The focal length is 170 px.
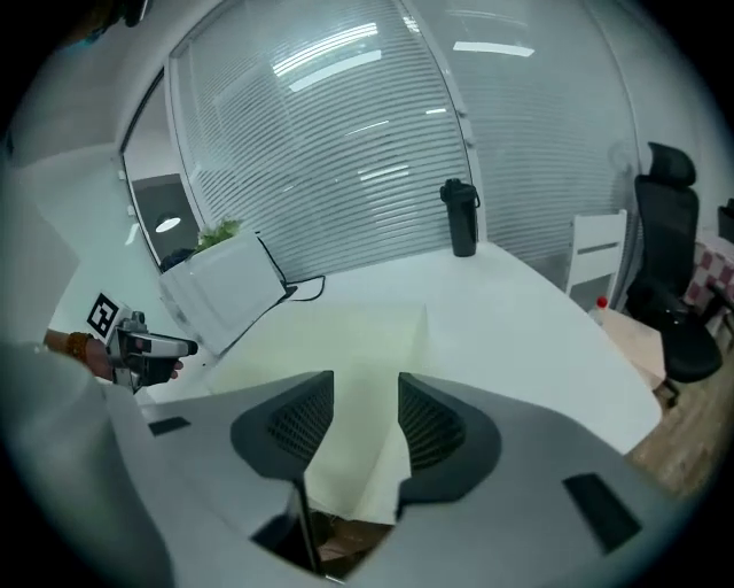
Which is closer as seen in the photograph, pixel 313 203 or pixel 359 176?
pixel 359 176

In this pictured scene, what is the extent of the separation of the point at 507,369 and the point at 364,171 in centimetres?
57.7

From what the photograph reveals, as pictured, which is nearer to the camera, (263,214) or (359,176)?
(359,176)

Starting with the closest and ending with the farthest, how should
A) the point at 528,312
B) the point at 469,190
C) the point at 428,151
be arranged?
the point at 528,312
the point at 469,190
the point at 428,151

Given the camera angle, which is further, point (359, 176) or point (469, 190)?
point (359, 176)

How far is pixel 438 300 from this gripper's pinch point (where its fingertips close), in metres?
0.267

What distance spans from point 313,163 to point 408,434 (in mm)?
659

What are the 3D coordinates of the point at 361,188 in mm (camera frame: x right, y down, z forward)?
(-17, -318, 492)

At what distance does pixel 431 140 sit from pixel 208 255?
681 mm

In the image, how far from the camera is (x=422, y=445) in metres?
0.075

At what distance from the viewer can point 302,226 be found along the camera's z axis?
1.889 feet

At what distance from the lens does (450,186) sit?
36.7 cm

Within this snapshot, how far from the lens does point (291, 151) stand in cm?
45.1

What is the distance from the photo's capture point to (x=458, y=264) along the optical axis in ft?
1.357

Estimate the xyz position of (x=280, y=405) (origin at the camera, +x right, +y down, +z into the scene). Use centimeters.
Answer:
(-3.9, 5.1, 6.5)

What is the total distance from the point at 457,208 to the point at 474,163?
0.184 m

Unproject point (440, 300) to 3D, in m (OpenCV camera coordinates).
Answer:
(0.144, 0.018, 0.324)

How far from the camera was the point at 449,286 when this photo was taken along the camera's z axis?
35.1 centimetres

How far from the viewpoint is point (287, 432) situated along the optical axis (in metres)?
0.064

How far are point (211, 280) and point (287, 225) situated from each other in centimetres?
33.1

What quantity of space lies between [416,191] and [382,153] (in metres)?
0.154

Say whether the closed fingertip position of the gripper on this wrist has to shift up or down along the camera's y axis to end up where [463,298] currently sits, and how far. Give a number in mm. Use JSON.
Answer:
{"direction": "up", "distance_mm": 40}

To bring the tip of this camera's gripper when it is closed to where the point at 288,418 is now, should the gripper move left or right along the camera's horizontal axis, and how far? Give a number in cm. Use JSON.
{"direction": "left", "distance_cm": 3.0}

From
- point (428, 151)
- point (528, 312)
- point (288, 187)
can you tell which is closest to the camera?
point (528, 312)

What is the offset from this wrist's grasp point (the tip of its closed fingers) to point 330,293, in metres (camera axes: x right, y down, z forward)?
(-0.099, -0.047, 0.390)

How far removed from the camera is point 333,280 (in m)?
0.569

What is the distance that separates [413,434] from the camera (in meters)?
0.086
